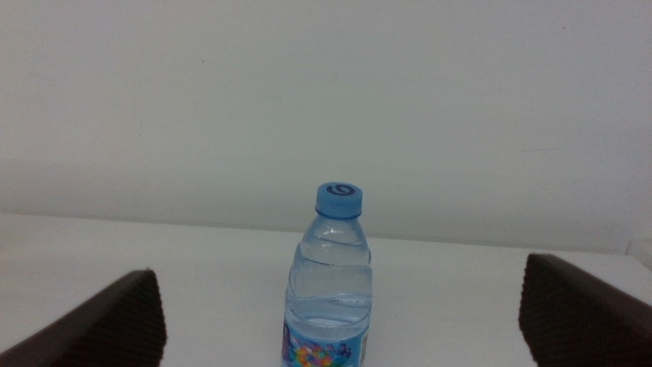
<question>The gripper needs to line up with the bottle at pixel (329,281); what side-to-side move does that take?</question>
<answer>left: 0.003 m</answer>
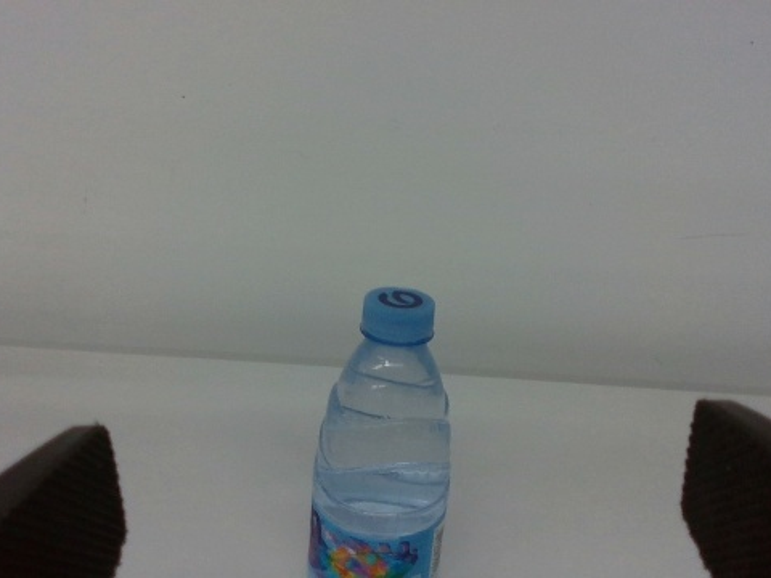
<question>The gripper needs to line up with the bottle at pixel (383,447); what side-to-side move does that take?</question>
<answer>left: 0.003 m</answer>
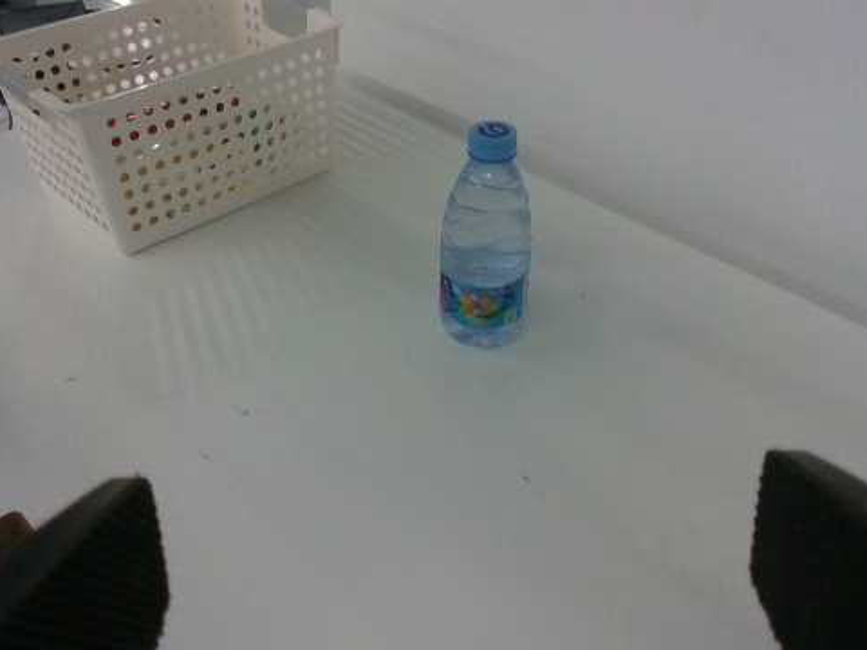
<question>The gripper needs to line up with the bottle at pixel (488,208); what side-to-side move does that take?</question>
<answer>right: 0.032 m</answer>
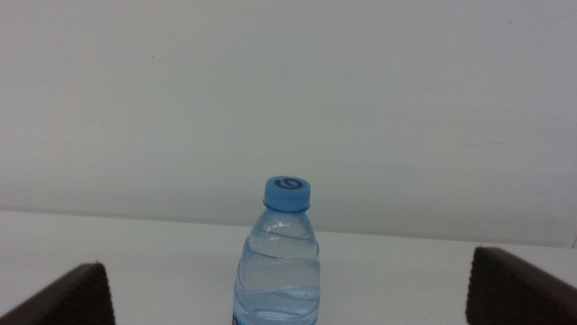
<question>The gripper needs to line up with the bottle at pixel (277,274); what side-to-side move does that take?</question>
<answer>left: 0.003 m</answer>
